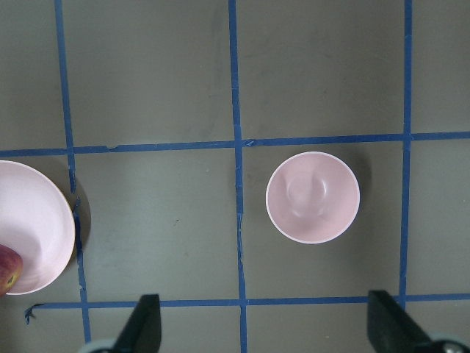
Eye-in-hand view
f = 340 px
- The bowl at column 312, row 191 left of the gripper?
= no
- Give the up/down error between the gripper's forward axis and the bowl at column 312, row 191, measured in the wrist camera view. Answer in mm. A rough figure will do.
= up 4
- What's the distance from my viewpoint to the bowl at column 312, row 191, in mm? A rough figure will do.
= 483
